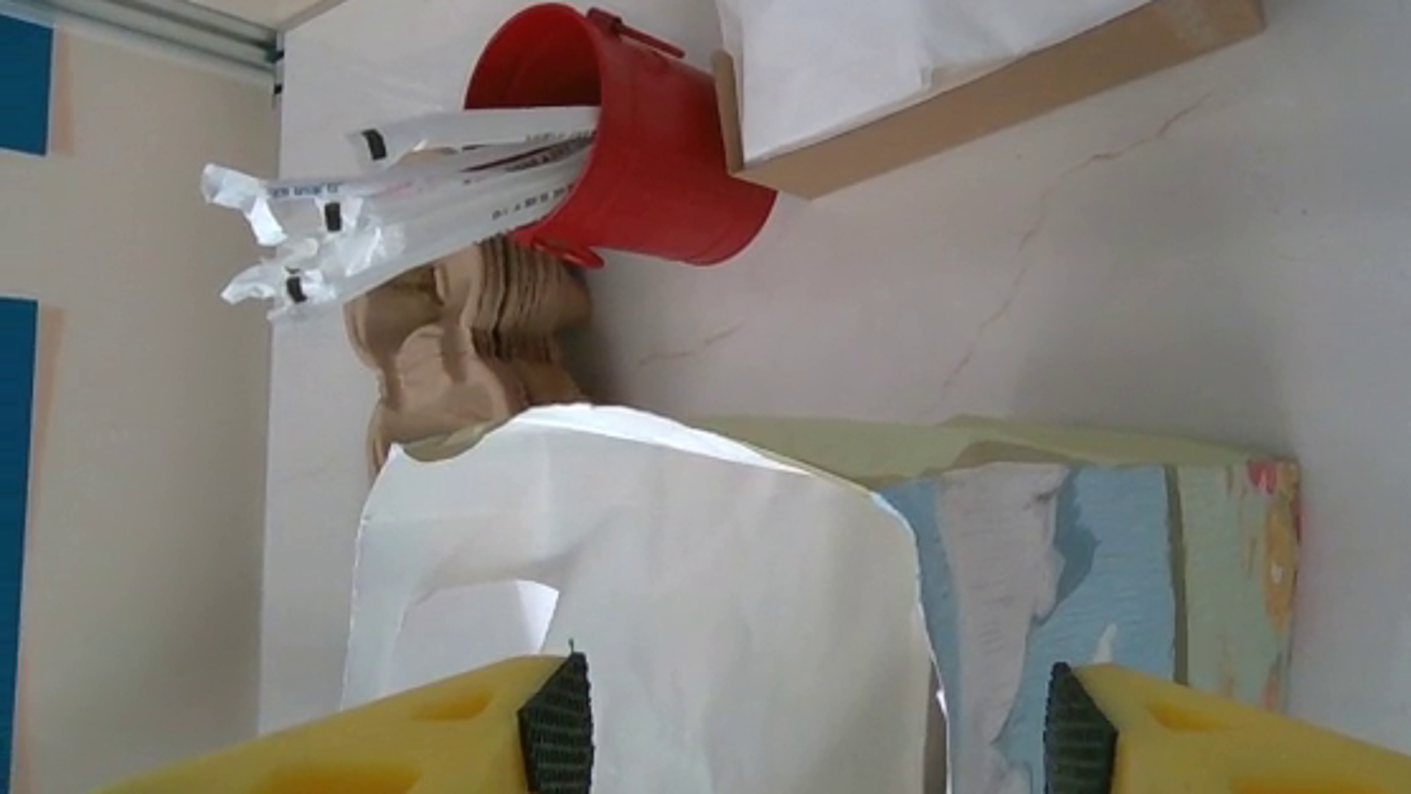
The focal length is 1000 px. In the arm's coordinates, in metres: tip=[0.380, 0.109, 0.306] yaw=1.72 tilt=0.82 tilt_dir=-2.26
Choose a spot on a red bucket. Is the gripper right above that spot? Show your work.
Red bucket: pixel (653, 194)
Where the gripper would land: (1323, 532)
Gap right in the image: about -0.238 m
Gap up in the image: about 0.134 m
Image right, in the arm's axes = (cos(yaw), sin(yaw)) = (cos(1.72), sin(1.72)) = (-0.149, 0.989)
Image up, in the arm's axes = (-sin(yaw), cos(yaw)) = (-0.989, -0.149)
Move = gap right * image right + gap up * image up = -0.238 * (-0.149, 0.989) + 0.134 * (-0.989, -0.149) = (-0.097, -0.255) m
New position = tip + move = (0.380, 0.109) + (-0.097, -0.255) = (0.283, -0.146) m
Distance to move = sqrt((-0.097)^2 + (-0.255)^2) = 0.273 m
Lined up (within 0.02 m)? 0.273 >= 0.02, so no
